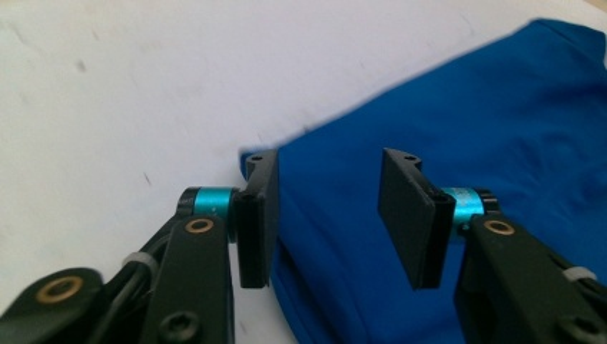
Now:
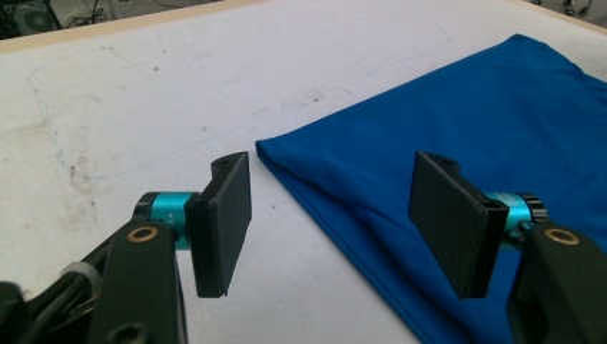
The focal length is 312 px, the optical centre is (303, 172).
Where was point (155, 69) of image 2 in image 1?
[79, 64]
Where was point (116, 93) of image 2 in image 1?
[13, 108]
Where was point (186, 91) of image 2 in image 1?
[122, 106]
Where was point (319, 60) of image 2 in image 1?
[311, 60]
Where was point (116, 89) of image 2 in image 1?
[13, 100]
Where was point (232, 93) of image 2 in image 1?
[189, 113]
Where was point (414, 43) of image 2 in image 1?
[431, 37]
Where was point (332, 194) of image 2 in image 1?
[325, 306]
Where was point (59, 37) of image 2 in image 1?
out of view
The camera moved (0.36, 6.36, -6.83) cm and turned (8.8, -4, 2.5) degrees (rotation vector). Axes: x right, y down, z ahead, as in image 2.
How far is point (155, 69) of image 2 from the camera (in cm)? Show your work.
In image 1: (79, 64)
Lens distortion: small
With the camera's turn undone = (79, 64) rotated by (-8.8, 4, -2.5) degrees = (115, 127)
Shift in y = 127 - 69 = 58 px
Pixels from centre = 127 - 172 = -45 px
Depth = (focal length * move down - pixels from centre * move ahead) / shift = (312 * 6.36 - (-45) * (-6.83)) / 58 = (1984.32 - 307.35) / 58 = 1676.97 / 58 = 28.9 cm
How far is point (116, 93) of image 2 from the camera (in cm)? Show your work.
In image 1: (13, 108)
Lens distortion: small
With the camera's turn undone = (13, 108) rotated by (-8.8, 4, -2.5) degrees = (54, 170)
Shift in y = 170 - 93 = 77 px
Pixels from centre = 170 - 172 = -2 px
Depth = (focal length * move down - pixels from centre * move ahead) / shift = (312 * 6.36 - (-2) * (-6.83)) / 77 = (1984.32 - 13.66) / 77 = 1970.66 / 77 = 25.6 cm
